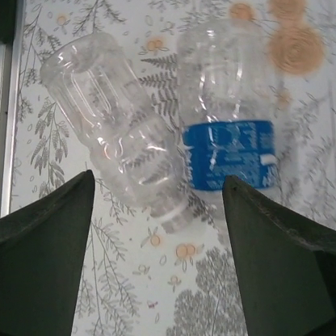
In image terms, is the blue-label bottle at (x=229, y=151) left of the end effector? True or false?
false
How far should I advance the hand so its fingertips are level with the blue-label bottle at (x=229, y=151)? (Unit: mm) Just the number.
49
